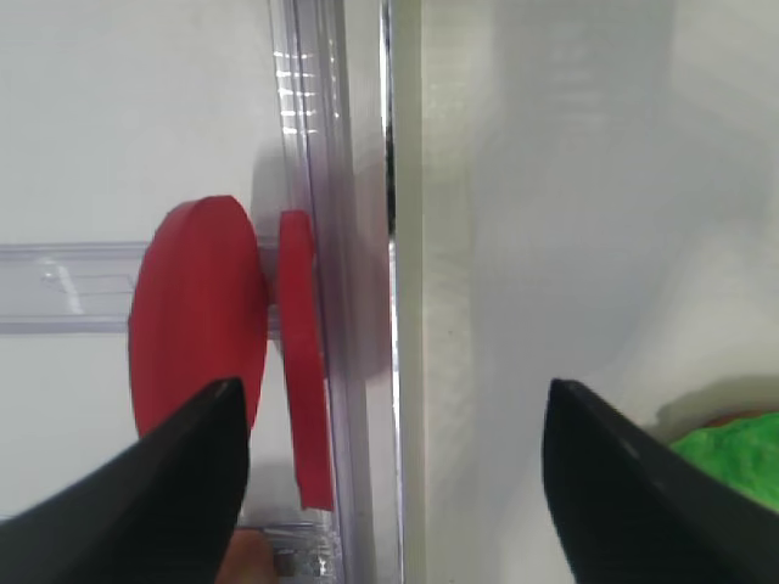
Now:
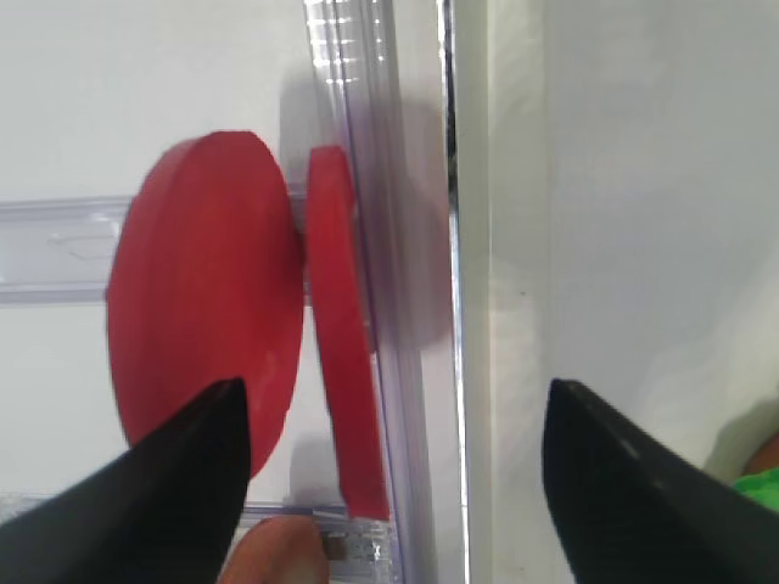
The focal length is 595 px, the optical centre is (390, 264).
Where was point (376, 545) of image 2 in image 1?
[322, 561]
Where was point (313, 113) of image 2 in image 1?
[281, 181]
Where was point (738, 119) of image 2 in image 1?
[610, 200]
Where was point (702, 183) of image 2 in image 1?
[586, 247]
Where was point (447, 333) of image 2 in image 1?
[387, 367]
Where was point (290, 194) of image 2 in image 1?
[259, 245]
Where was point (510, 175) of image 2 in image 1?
[439, 236]
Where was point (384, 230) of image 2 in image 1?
[336, 277]
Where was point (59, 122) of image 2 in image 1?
[63, 180]
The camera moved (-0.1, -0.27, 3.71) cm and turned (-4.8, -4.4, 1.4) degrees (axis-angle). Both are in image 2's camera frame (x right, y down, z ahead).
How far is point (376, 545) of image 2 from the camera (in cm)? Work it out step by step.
In image 1: (322, 561)
Lens distortion: small
With the camera's turn undone = (322, 561) rotated by (4.8, 4.4, -1.4) degrees = (376, 501)
Parallax in y = 501 - 545 = -44 px
Pixels from centre = 501 - 264 = 237 px
Depth = (focal length * move down - pixels from centre * move ahead) / parallax = (595 * (-0.27) - 237 * 3.71) / (-44) = (-160.65 - 879.27) / (-44) = -1039.92 / (-44) = 23.6 cm
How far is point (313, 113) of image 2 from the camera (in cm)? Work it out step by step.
In image 1: (281, 181)
Lens distortion: small
With the camera's turn undone = (281, 181) rotated by (4.8, 4.4, -1.4) degrees = (324, 133)
Parallax in y = 133 - 113 = 20 px
Pixels from centre = 133 - 264 = -131 px
Depth = (focal length * move down - pixels from centre * move ahead) / parallax = (595 * (-0.27) - (-131) * 3.71) / 20 = (-160.65 - (-486.01)) / 20 = 325.36 / 20 = 16.3 cm
